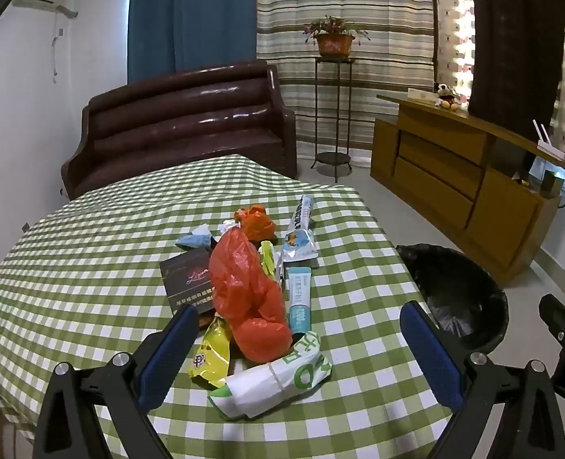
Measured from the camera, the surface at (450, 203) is 108 centimeters away.
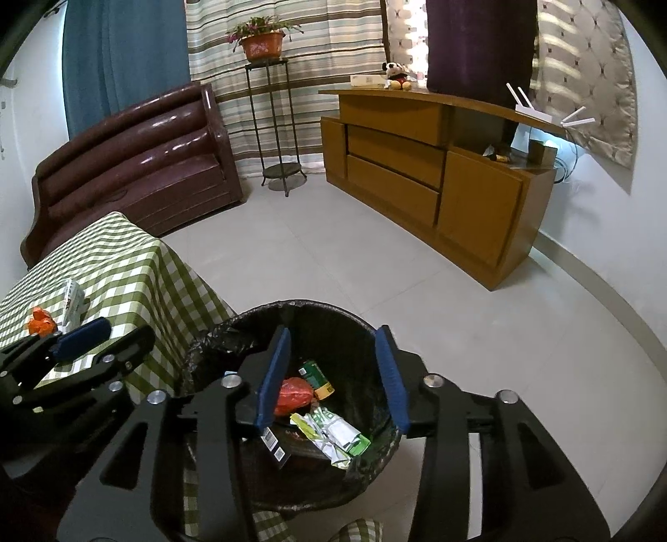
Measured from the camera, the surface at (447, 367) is 68 centimeters away.
